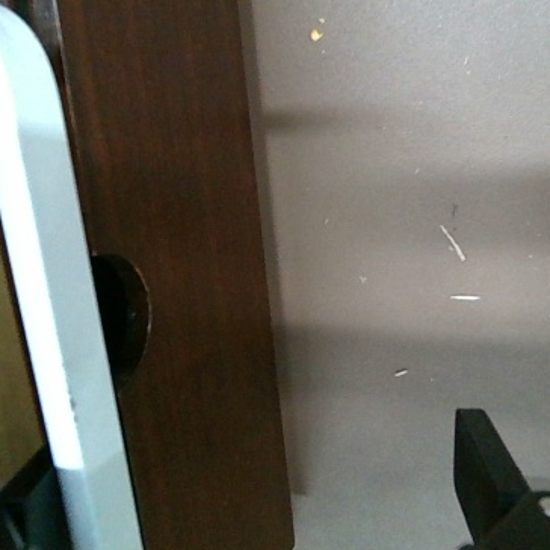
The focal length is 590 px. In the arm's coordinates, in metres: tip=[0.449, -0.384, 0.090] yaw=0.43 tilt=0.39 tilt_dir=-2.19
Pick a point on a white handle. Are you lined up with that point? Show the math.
White handle: pixel (5, 62)
Going straight down, the gripper lands at: (371, 286)
Error right in the picture: about -0.029 m
Error up in the picture: about 0.101 m
Picture right, in the arm's axes = (cos(yaw), sin(yaw)) = (cos(0.43), sin(0.43)) = (0.909, 0.417)
Picture up, in the arm's axes = (-sin(yaw), cos(yaw)) = (-0.417, 0.909)
Move = error right * picture right + error up * picture up = -0.029 * (0.909, 0.417) + 0.101 * (-0.417, 0.909) = (-0.068, 0.080) m
New position = tip + move = (0.449, -0.384) + (-0.068, 0.080) = (0.381, -0.304) m
Distance to move = sqrt((-0.068)^2 + 0.080^2) = 0.105 m
Lined up (within 0.02 m)? 0.105 >= 0.02, so no
